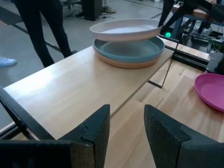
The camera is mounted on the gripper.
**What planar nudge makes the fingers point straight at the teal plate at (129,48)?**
Right: 27 millimetres, up: 10 millimetres.

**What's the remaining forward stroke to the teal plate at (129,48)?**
About 320 millimetres.

